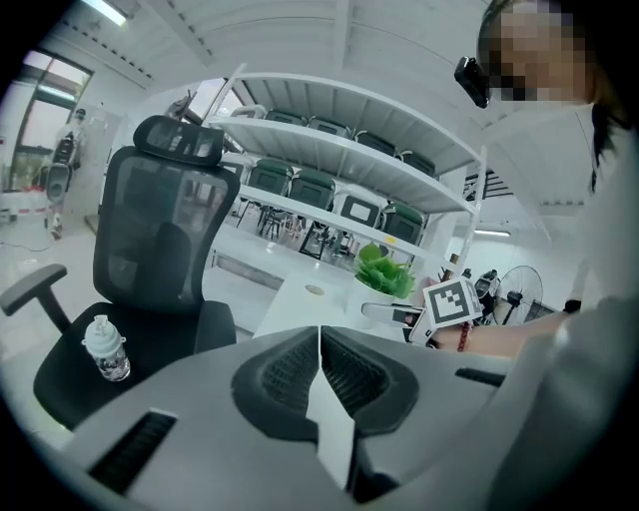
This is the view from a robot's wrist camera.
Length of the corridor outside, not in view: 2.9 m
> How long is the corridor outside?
2.9 m
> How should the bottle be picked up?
Grip it gently around the body, keeping it upright.
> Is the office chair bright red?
No, it's black.
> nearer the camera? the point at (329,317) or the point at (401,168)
point at (329,317)
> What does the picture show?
A fisheye view from a gripper shows a black mesh office chair with a small clear bottle on its seat, a green plant on a white surface, white shelves of bins, and a person with a blurred face at the right.
